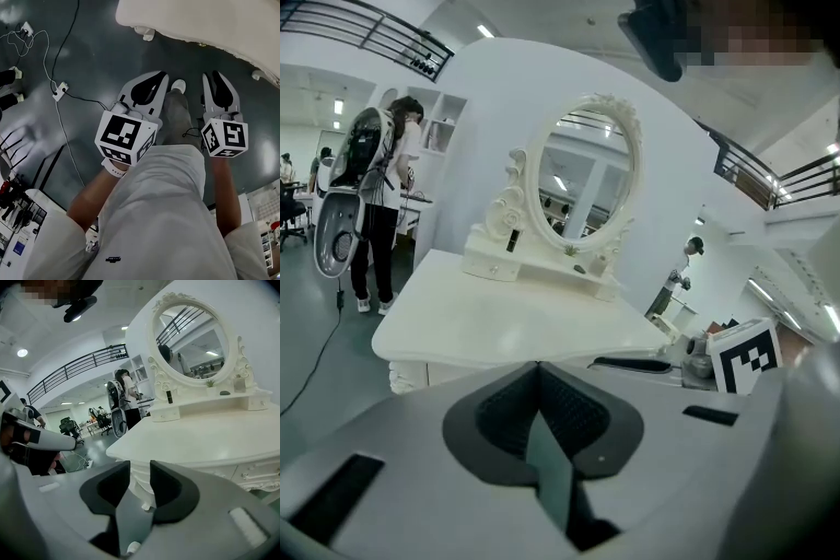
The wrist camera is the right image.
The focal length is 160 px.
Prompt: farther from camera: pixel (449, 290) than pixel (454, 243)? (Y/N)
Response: N

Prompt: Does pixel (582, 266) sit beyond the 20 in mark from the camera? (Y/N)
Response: Y

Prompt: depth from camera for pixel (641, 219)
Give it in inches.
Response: 34.2

